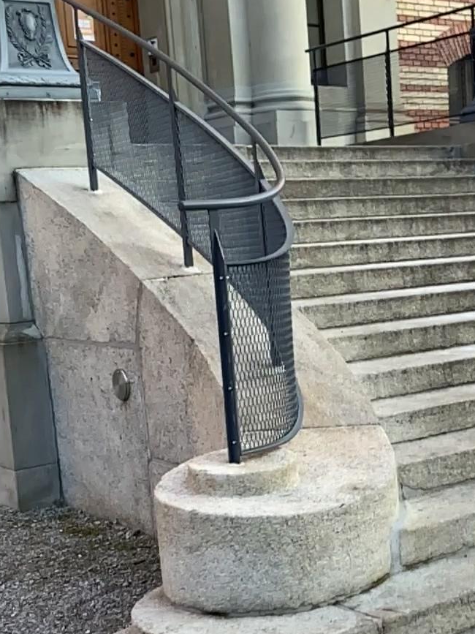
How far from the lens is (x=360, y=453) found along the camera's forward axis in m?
4.19

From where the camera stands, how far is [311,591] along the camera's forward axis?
3.73 metres

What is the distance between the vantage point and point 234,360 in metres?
4.52

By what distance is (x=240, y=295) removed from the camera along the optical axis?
4.34 metres

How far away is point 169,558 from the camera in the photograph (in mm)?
3765

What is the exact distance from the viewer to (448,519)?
427cm
